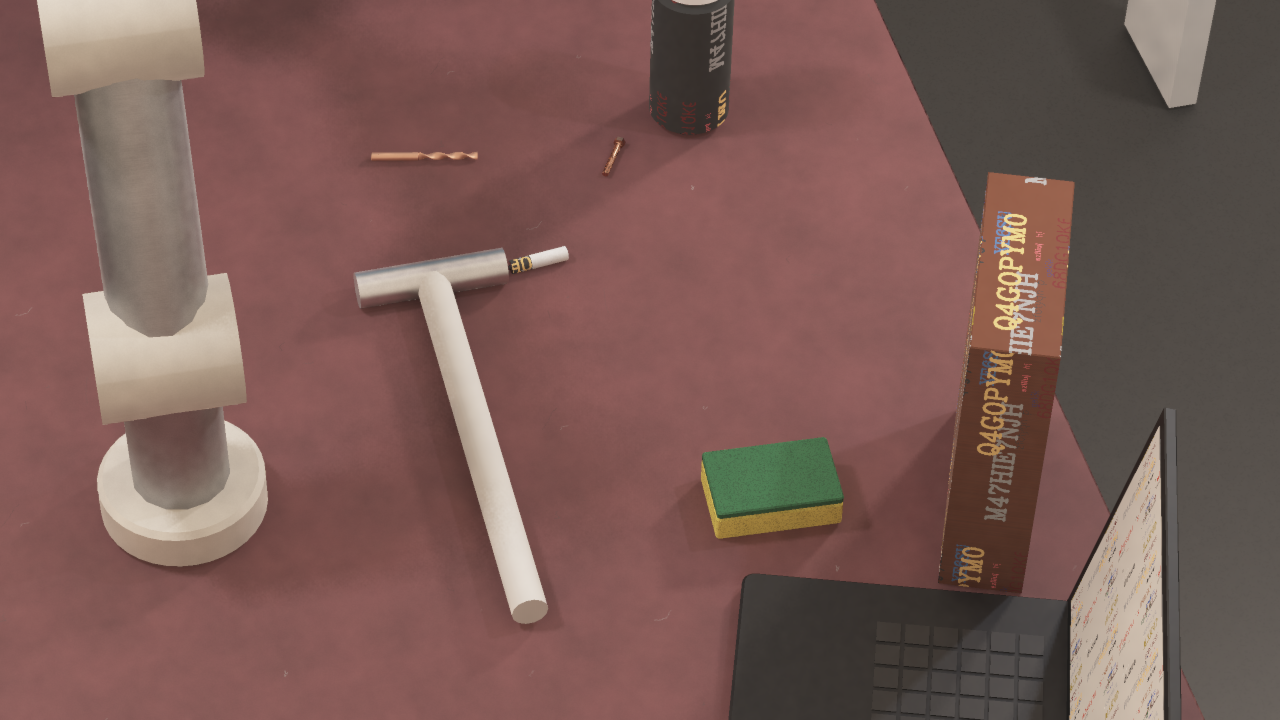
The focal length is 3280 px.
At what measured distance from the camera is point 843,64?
257.8 cm

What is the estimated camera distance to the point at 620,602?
2.210 m

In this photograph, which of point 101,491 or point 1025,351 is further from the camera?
point 101,491

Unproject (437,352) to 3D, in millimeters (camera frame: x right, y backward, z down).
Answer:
(-144, -2339, -5)

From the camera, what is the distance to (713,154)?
8.223ft

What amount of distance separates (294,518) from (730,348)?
1.130ft

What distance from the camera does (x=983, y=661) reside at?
7.105 ft

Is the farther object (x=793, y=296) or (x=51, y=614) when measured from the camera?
(x=793, y=296)

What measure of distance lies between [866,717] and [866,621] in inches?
3.12

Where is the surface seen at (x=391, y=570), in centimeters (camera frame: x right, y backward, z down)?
(-16.9, -222.5, 14.3)

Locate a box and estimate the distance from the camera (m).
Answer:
(1007, 381), 2.070 m

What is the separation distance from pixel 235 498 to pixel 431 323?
21.8 cm

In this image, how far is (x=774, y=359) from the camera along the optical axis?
7.754 ft

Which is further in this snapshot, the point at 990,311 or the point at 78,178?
the point at 78,178

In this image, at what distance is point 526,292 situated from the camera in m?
2.404

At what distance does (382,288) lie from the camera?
93.47 inches

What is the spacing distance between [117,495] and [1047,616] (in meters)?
0.632

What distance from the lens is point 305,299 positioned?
2.395 meters
